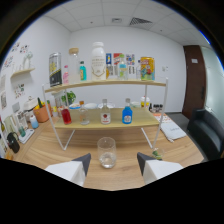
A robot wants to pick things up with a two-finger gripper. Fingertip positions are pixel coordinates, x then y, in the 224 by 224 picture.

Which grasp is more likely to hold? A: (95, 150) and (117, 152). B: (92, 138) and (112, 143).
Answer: A

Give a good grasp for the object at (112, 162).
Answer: [[95, 149], [118, 147]]

